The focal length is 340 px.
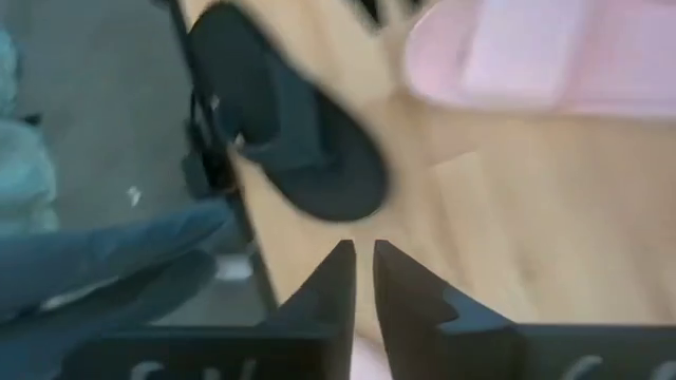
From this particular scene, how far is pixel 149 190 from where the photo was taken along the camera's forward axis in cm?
145.4

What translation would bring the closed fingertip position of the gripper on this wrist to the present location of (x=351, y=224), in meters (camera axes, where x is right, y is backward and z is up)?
(0.005, -0.235, -0.014)

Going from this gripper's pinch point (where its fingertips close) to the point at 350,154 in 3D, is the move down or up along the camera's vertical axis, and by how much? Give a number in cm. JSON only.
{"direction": "up", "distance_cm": 5.3}

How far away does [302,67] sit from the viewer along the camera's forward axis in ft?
1.16

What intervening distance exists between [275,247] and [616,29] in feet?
1.18

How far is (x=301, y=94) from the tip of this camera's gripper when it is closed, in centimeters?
21.3

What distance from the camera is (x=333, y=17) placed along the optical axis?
34.1cm

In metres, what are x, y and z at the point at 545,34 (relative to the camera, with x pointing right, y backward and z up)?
(0.145, -0.235, 0.109)

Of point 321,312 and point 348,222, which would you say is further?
point 348,222

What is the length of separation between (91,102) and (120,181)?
0.39 meters

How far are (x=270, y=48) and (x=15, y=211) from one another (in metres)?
1.81

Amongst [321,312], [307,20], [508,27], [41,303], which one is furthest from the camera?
[41,303]

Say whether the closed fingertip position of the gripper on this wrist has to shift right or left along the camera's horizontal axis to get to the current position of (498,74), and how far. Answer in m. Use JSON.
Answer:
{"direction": "right", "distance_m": 0.111}

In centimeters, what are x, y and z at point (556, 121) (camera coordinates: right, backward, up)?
(18.4, -28.4, 5.8)

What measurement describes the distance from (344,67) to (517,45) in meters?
0.15

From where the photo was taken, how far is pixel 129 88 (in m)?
1.47

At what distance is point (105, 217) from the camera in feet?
5.08

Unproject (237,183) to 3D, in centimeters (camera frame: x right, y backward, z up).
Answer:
(-10.9, -38.1, 1.0)

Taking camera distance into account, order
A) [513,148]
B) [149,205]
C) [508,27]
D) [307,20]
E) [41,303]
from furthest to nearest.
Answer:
1. [149,205]
2. [41,303]
3. [307,20]
4. [513,148]
5. [508,27]

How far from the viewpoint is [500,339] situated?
0.04m

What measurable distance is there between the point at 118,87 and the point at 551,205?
170.8 cm

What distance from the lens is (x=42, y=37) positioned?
1.62 metres

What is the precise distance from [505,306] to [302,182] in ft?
0.71

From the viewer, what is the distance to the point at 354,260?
0.09 meters

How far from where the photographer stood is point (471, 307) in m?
0.06

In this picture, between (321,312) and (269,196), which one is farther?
(269,196)

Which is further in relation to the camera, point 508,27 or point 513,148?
point 513,148
